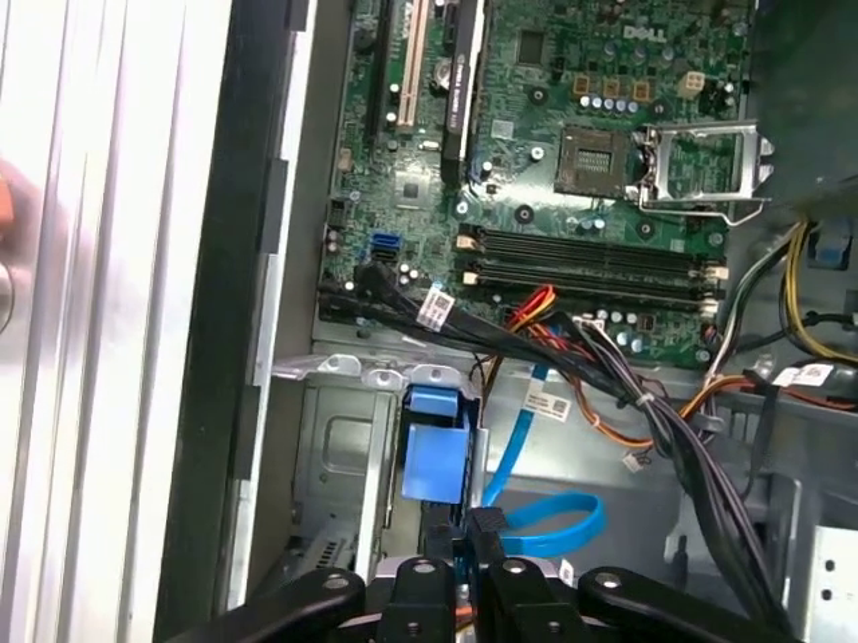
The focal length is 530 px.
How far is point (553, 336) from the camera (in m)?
0.27
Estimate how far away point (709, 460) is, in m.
0.25
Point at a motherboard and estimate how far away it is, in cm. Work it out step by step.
Location: (507, 164)
Endpoints: (339, 135), (751, 188)
Apparent size = √((751 − 339)² + (188 − 135)²) = 415 px
Real size ≈ 24.5 cm
Depth = focal length × real size / apparent size = 530 × 24.5 / 415 = 31.3 cm
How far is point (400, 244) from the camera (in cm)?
32.4
